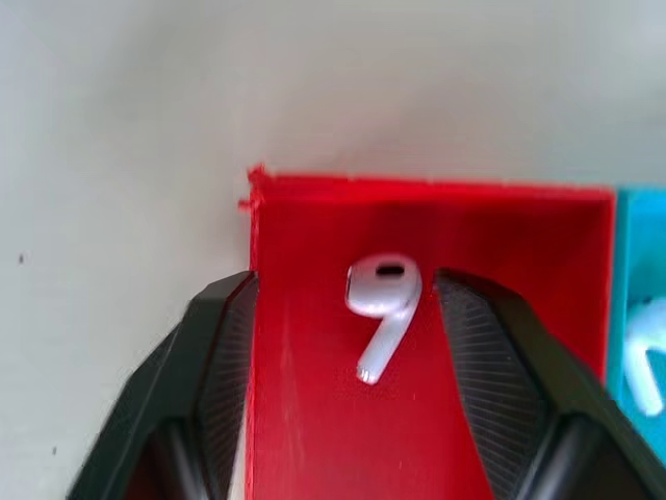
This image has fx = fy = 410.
Question: Measure the straight-line distance from the earbud at (x=384, y=303) to the point at (x=649, y=314). (Unit: centimeters)
Answer: 8.5 cm

Question: Tell me the distance from the camera to the earbud at (x=384, y=303). (Unit: centimeters)
Answer: 10.9 cm

Question: Along the viewing direction, how far away is the point at (x=504, y=299) (centimeters)?
Answer: 7.6 cm

Question: What's farther from the viewpoint: the point at (x=453, y=276) or the point at (x=649, y=314)?
Answer: the point at (x=649, y=314)

Question: Would you say the point at (x=502, y=415) sits under 2.9 cm away from the camera? (yes/no)
Answer: no

Question: For this image, determine the depth of the point at (x=200, y=361). (Unit: centimeters)
Answer: 6.4 cm

